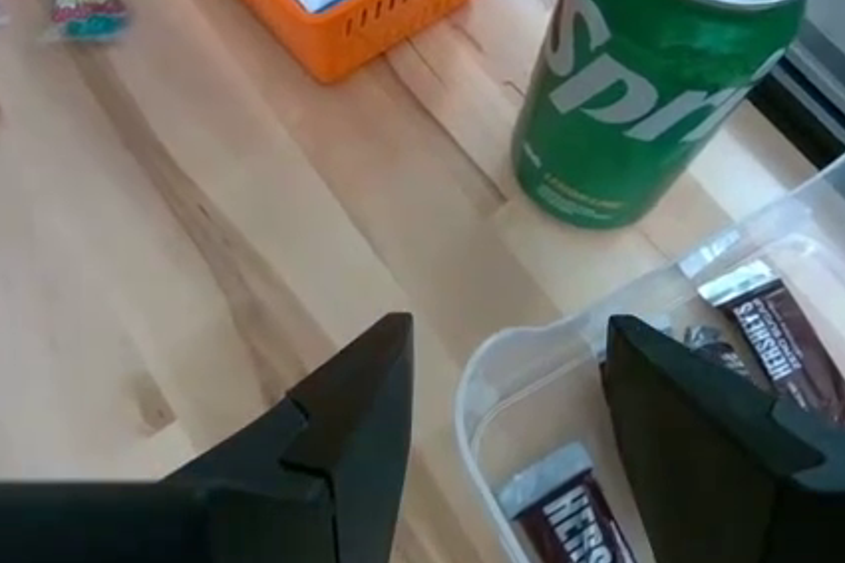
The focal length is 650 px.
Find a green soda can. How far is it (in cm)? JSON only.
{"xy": [667, 48], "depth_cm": 16.3}
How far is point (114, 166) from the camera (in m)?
0.25
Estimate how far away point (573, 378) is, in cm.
23.4
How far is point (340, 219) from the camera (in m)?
0.25
